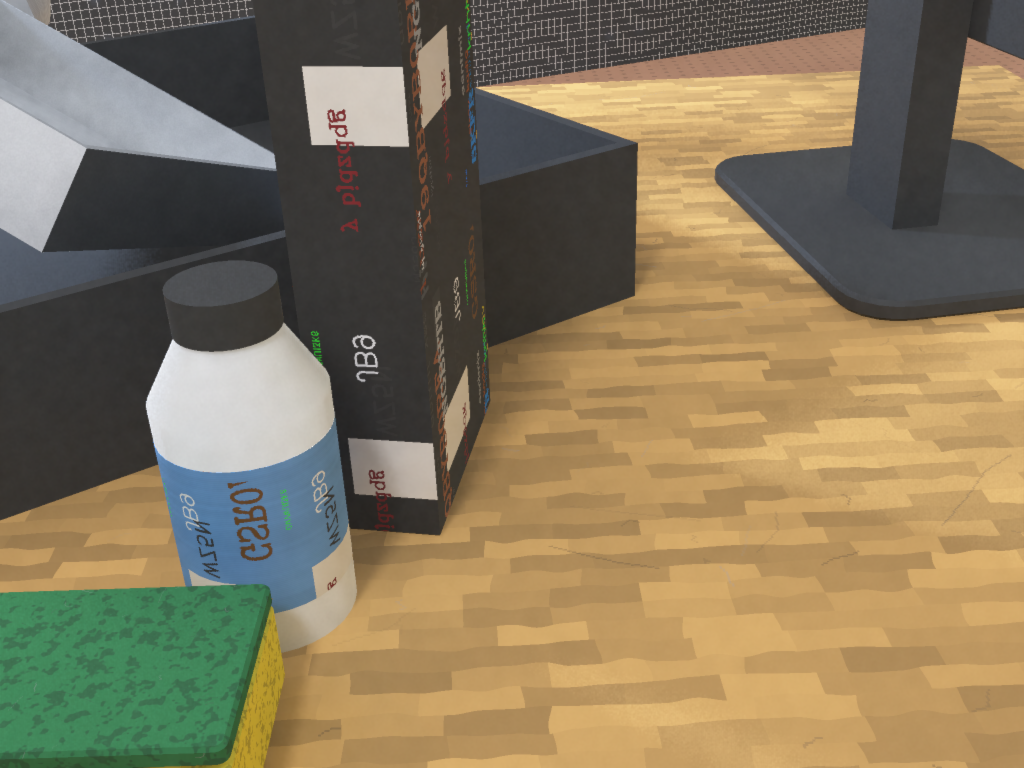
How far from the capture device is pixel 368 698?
31.5 centimetres

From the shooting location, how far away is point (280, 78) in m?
0.31

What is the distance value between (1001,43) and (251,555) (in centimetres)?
40.6

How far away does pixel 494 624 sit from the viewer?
0.34 m

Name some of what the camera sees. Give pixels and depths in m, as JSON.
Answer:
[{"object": "bottle", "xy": [251, 450], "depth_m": 0.298}]

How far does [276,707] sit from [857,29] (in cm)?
437.2

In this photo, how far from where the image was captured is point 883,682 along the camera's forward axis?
313 millimetres

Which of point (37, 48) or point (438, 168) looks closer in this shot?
point (438, 168)

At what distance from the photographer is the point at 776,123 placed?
30.63 inches

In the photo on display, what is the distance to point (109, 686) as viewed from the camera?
0.902 ft

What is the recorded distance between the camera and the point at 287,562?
1.045 feet

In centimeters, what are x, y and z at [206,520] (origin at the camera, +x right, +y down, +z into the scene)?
(-8.4, 3.7, 30.9)

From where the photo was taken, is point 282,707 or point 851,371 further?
point 851,371

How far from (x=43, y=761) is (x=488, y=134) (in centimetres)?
40.7

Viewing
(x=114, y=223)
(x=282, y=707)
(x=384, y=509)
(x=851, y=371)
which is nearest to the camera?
(x=282, y=707)

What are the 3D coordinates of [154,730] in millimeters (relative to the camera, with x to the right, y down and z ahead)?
(-83, 80, 262)

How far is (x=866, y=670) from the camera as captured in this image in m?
0.32
